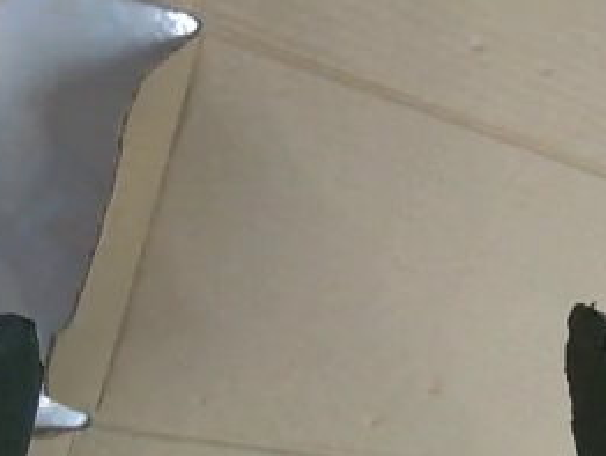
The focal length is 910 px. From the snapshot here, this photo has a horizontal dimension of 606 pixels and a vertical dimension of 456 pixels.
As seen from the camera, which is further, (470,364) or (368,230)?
(470,364)

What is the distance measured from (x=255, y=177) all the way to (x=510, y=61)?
80mm

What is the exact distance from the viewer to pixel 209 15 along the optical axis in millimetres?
197

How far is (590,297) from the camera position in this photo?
0.904 feet

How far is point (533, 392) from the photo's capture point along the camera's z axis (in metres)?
0.272

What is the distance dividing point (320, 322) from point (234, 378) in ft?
0.086

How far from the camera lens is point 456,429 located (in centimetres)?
26.0

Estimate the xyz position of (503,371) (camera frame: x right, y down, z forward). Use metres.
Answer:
(0.058, 0.042, 0.264)

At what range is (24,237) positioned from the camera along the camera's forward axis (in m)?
0.186

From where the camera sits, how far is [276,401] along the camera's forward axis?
0.226 metres

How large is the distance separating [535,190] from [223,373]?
0.340ft

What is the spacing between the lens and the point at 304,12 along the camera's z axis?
0.686ft

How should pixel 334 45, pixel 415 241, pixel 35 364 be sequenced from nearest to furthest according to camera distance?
1. pixel 35 364
2. pixel 334 45
3. pixel 415 241

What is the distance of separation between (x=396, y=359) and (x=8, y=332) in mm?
130

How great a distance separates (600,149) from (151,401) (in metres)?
0.148

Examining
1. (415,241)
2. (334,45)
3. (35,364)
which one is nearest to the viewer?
(35,364)

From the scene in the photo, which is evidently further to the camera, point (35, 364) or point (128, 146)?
point (128, 146)

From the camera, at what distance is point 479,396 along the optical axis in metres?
0.262

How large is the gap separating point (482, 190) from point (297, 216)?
0.058 m

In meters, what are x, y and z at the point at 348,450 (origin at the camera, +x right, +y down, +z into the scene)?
(0.012, 0.059, 0.241)

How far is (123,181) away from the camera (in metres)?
0.195

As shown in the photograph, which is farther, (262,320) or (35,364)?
(262,320)

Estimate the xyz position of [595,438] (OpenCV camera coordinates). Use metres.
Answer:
(0.043, 0.031, 0.133)
